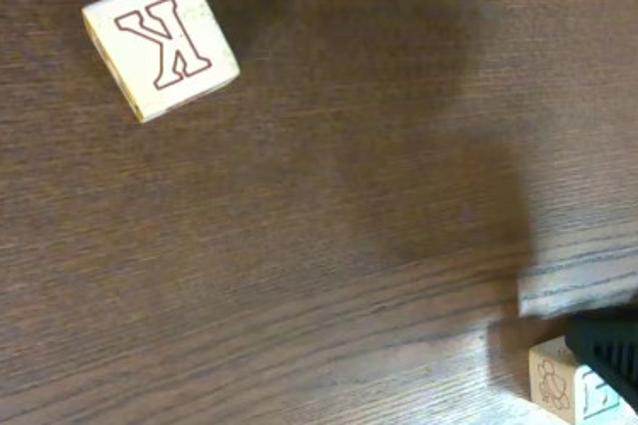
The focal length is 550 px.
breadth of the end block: 3.9 centimeters.
